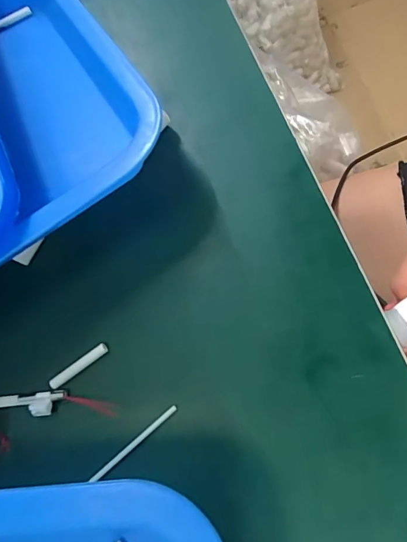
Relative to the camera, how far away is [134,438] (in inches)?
8.47

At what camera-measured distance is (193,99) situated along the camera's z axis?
0.861ft

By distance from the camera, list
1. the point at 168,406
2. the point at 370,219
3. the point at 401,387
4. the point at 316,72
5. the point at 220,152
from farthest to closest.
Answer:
the point at 316,72 > the point at 370,219 > the point at 220,152 > the point at 168,406 > the point at 401,387

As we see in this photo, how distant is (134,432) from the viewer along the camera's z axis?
0.710ft

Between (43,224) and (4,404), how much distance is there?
0.316 feet

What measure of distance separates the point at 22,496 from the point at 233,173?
17.3cm

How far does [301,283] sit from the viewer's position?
0.714 feet

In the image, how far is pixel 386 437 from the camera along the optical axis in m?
0.20

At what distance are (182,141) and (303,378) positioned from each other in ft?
0.49

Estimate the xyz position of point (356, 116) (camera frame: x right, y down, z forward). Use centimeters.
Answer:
(39.9, -40.4, 103.9)

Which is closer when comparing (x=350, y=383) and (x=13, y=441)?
(x=350, y=383)

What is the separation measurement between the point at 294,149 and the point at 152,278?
0.356 feet

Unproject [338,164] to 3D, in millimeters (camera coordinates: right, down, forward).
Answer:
(218, -172, 653)

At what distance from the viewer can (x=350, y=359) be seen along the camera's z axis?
0.20 metres

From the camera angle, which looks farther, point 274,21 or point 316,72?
point 316,72

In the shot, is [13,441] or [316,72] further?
[316,72]

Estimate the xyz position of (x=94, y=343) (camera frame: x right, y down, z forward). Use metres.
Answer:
(-0.054, 0.035, 0.230)

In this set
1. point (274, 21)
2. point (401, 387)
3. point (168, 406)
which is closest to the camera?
point (401, 387)

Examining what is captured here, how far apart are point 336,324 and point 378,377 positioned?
0.099 ft

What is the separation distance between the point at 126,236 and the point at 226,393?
0.327 feet

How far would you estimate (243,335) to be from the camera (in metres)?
0.22

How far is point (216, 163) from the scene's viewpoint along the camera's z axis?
0.812ft

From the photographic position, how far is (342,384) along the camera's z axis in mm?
203
